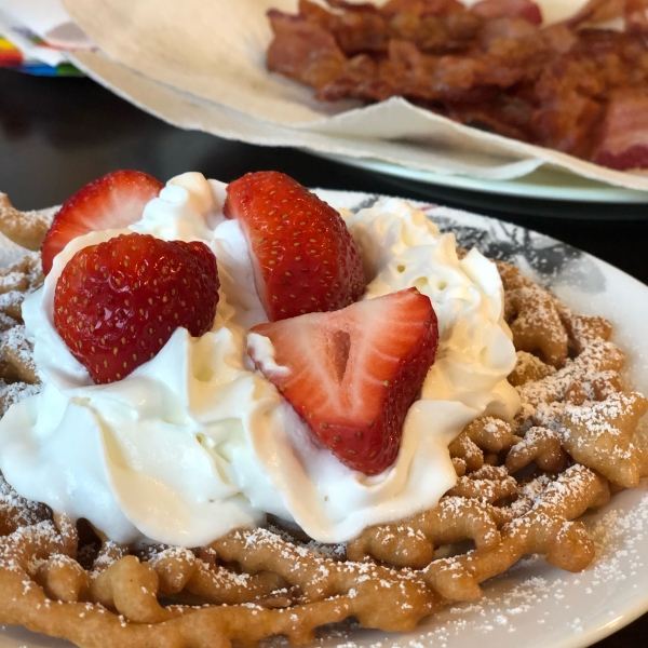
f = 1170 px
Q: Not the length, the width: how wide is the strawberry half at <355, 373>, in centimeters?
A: Approximately 3cm.
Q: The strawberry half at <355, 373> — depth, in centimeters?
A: 21cm.
